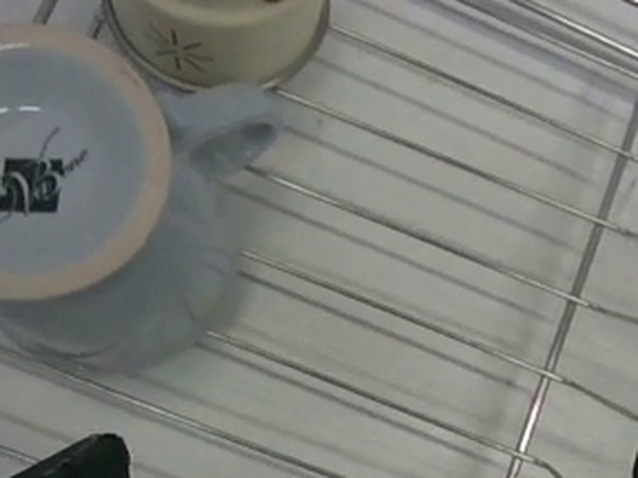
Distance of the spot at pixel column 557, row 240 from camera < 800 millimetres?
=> Yes
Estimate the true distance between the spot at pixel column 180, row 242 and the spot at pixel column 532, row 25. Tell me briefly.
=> Best guess: 195 millimetres.
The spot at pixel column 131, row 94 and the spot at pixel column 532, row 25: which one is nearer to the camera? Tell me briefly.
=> The spot at pixel column 131, row 94, I think.
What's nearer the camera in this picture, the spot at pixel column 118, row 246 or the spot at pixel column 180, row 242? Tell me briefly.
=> The spot at pixel column 118, row 246, it seems.
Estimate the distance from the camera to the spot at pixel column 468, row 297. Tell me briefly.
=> 332 millimetres, roughly.
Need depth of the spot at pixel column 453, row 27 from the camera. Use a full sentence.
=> The camera is 360 millimetres from the spot at pixel column 453, row 27.
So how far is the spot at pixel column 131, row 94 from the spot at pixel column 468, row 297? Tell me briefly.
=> Approximately 163 millimetres.
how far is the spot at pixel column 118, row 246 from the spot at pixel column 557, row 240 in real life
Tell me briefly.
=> Close to 194 millimetres.
